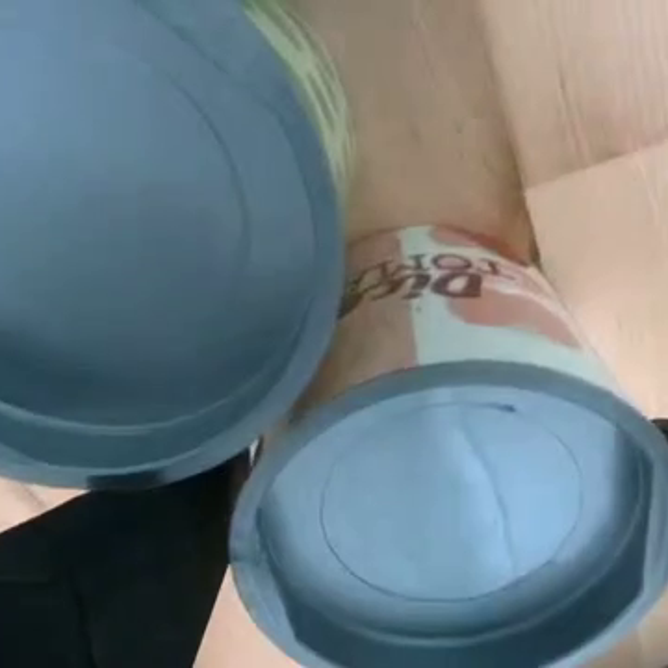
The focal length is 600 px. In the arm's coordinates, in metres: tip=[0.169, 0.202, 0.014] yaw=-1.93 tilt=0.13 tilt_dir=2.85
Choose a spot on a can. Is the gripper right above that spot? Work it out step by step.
Can: at (461, 526)
Going straight down, the gripper lands at: (458, 439)
Offset right in the image ≈ -0.001 m
Offset up in the image ≈ 0.001 m
Image right, in the arm's axes = (cos(yaw), sin(yaw)) = (cos(-1.93), sin(-1.93)) = (-0.352, -0.936)
Image up, in the arm's axes = (-sin(yaw), cos(yaw)) = (0.936, -0.352)
Move = offset right × image right + offset up × image up = -0.001 × (-0.352, -0.936) + 0.001 × (0.936, -0.352) = (0.001, 0.001) m
Goal = tip + move = (0.169, 0.202) + (0.001, 0.001) = (0.170, 0.203) m
Distance to move = √(0.001² + 0.001²) = 0.001 m
Lined up (within 0.02 m)? 0.001 < 0.02, so yes
